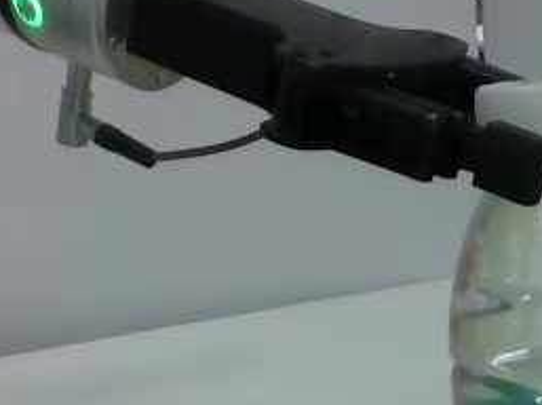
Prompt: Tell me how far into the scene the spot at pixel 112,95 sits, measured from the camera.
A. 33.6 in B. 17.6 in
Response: A.

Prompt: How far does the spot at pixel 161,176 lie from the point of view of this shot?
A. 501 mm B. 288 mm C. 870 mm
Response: C.

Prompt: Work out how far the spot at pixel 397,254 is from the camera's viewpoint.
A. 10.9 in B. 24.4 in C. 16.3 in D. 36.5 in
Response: D.

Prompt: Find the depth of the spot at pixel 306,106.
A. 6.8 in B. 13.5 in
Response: B.

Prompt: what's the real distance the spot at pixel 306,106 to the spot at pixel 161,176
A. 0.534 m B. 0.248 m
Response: A.

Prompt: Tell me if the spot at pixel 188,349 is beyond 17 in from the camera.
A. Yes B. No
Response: A.

